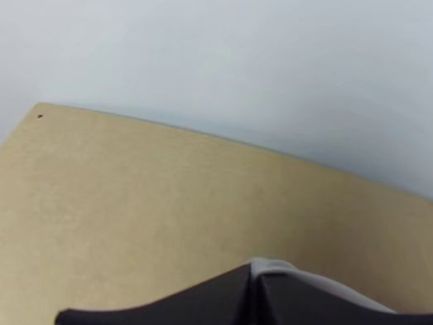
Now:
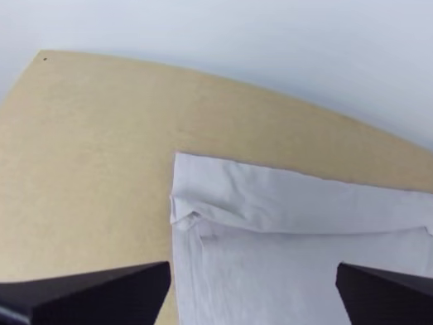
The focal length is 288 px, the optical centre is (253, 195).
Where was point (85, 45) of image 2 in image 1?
[91, 99]
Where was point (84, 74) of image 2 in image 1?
[86, 143]
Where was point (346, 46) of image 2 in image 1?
out of view
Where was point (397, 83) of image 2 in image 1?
out of view
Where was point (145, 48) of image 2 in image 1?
[172, 107]
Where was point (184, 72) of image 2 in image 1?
[228, 144]
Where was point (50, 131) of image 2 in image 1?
[30, 234]
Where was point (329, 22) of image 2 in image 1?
[429, 76]
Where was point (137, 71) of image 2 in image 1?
[160, 142]
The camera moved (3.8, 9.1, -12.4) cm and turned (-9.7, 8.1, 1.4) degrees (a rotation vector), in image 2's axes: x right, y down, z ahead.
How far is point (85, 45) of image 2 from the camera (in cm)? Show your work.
In image 1: (91, 99)
Lens distortion: too large to triangulate
Estimated depth ≈ 37.0 cm
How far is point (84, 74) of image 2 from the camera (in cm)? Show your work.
In image 1: (86, 143)
Lens distortion: too large to triangulate
Estimated depth ≈ 35.6 cm
